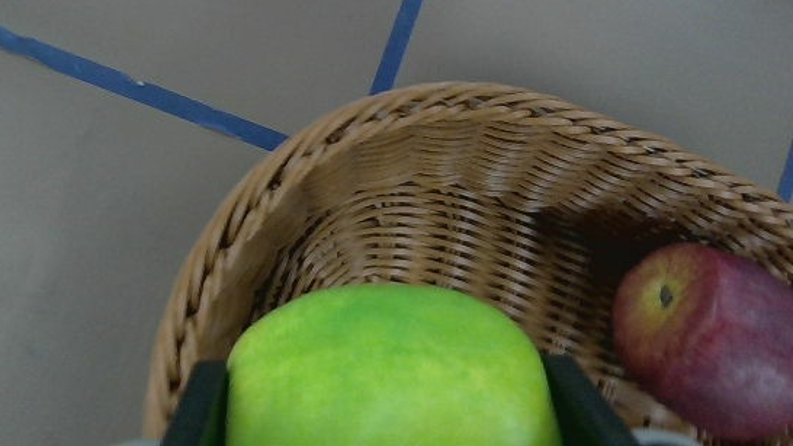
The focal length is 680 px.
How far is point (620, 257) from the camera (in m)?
0.34
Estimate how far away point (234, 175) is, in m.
0.31
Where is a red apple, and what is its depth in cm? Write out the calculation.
Position in the image: (700, 315)
Edges: (702, 246), (702, 427)
Size in pixels = 427 - 246 = 181 px
True size: about 7.5 cm
Depth = focal length * true size / size in pixels = 680 * 7.5 / 181 = 28.2 cm
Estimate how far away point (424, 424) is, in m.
0.13
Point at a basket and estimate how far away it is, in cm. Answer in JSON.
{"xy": [513, 196], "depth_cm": 32.3}
